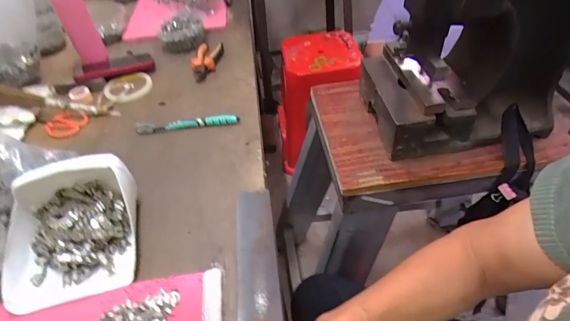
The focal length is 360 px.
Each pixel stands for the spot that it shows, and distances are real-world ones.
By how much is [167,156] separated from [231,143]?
108 mm

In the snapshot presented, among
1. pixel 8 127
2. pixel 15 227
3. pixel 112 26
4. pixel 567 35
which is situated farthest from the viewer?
pixel 112 26

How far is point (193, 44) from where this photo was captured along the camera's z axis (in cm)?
86.9

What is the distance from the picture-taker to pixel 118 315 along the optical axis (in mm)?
398

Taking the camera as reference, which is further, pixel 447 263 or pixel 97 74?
pixel 97 74

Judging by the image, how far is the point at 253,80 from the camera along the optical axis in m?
0.745

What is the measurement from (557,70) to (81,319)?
2.474ft

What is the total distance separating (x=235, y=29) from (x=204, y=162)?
0.488m

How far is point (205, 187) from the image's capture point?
0.558 meters

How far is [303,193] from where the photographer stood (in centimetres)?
103.9

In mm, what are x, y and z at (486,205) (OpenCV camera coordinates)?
(367, 83, 655)

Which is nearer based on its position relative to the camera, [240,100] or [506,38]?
[506,38]

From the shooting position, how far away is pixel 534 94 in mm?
584

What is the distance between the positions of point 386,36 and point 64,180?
157.9 centimetres

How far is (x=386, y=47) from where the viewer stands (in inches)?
26.18

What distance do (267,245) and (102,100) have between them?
497 millimetres

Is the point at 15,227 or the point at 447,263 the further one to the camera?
the point at 15,227

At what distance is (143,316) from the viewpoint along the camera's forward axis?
39.8 cm

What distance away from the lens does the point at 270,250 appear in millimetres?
458

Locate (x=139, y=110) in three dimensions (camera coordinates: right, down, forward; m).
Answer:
(-0.283, -0.098, 0.700)

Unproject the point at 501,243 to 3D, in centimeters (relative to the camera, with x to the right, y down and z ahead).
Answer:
(21.3, 8.1, 35.4)

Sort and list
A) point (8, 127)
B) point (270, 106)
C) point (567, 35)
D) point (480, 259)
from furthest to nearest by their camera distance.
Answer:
1. point (270, 106)
2. point (8, 127)
3. point (567, 35)
4. point (480, 259)

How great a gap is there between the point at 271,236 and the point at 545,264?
0.296 m
